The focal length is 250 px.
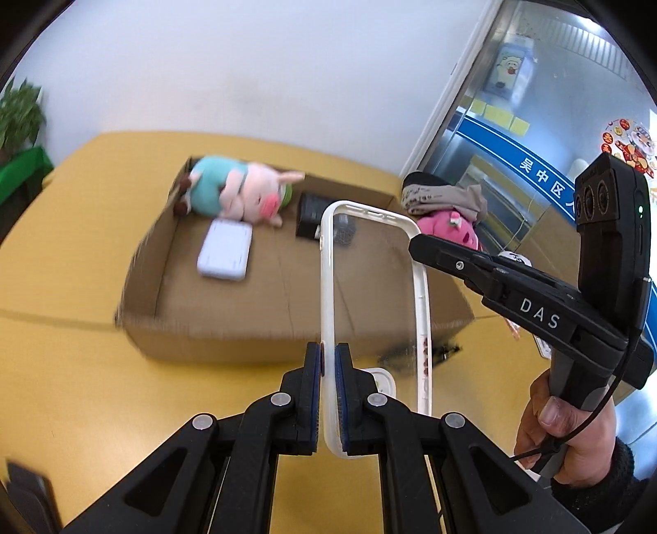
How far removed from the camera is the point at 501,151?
0.697m

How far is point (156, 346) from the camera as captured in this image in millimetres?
184

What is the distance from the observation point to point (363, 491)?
0.626 ft

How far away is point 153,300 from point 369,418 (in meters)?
0.270

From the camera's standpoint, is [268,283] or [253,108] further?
[253,108]

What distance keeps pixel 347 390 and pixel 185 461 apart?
59mm

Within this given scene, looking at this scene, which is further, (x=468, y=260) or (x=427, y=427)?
(x=468, y=260)

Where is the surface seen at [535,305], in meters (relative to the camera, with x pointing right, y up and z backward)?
(0.084, -0.009, -0.074)

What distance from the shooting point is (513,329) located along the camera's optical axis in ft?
1.652

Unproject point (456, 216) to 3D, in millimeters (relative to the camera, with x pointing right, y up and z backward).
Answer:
(332, 167, -554)

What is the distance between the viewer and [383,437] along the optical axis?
0.208 ft

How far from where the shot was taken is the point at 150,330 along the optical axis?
0.156m

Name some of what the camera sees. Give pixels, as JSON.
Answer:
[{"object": "clear white-rimmed phone case", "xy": [372, 304]}]

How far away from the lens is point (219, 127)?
2.329 ft

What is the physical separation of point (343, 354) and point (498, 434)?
0.397m

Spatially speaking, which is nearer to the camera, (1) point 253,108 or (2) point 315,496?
(2) point 315,496

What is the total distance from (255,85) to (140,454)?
0.957 meters

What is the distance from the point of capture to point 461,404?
30.9cm
